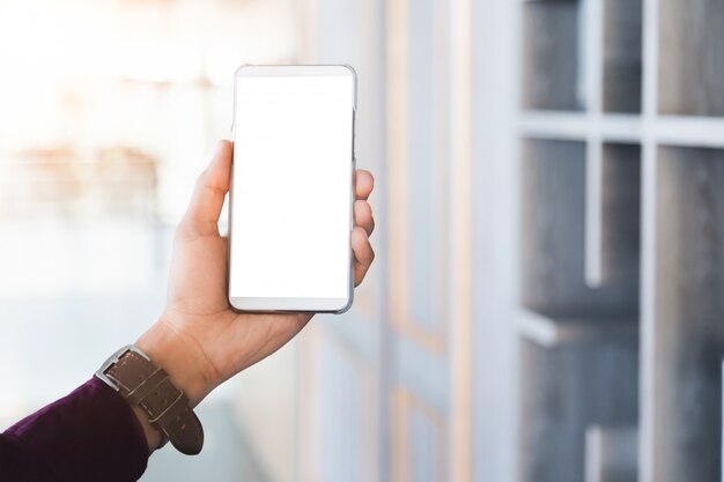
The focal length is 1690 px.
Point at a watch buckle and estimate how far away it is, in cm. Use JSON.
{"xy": [113, 362], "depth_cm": 97.8}
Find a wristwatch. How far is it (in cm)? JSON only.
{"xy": [154, 398], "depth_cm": 97.8}
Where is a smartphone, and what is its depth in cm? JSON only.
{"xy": [293, 188], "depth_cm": 107.5}
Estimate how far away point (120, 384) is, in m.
0.971
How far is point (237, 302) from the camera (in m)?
1.054
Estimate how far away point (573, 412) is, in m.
1.280
